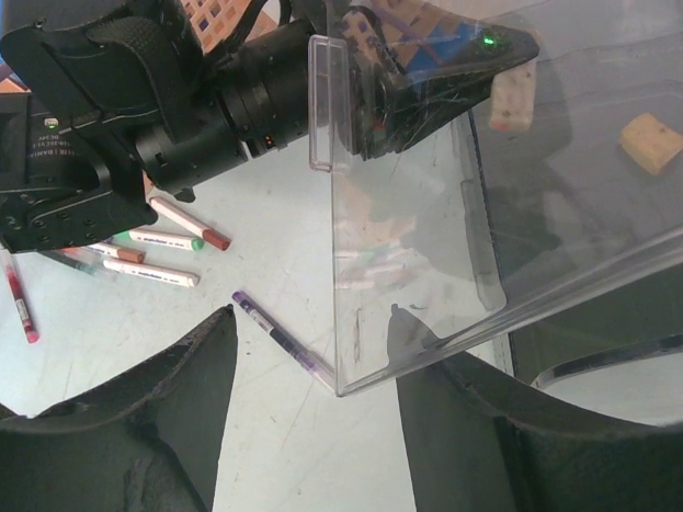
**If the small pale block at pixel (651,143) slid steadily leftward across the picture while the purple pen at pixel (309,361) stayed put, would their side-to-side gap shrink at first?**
yes

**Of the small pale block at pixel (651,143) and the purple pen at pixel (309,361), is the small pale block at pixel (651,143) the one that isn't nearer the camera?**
no

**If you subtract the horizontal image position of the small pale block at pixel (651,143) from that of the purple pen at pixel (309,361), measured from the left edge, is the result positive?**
no

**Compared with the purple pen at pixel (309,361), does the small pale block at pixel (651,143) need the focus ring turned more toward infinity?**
no

